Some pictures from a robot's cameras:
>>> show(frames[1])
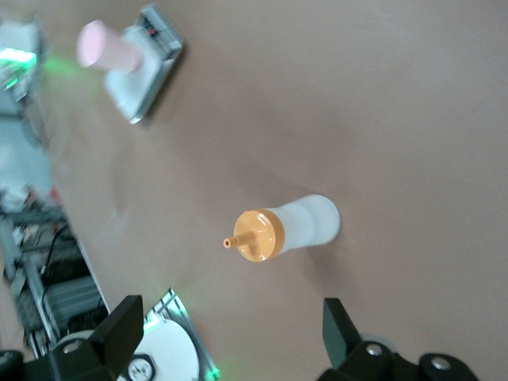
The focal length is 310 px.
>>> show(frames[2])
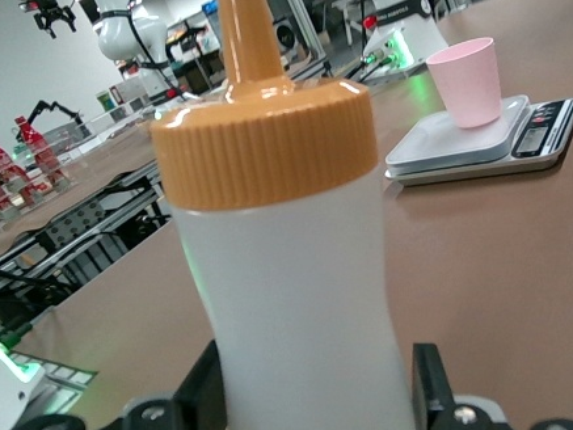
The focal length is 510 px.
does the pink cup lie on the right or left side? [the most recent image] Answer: Right.
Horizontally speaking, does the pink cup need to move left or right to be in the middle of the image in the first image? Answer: Right.
